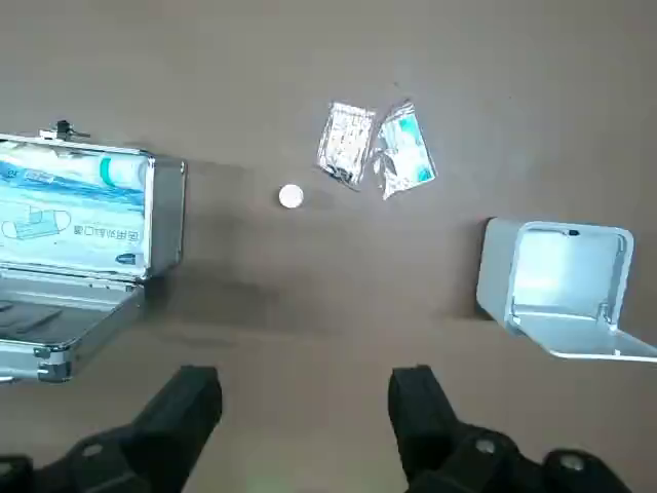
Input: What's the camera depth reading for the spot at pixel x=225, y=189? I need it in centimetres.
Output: 58.8
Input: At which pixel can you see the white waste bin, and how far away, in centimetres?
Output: x=554, y=282, 60.6 centimetres
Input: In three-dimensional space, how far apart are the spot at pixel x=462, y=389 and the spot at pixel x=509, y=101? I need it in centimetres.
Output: 45.0
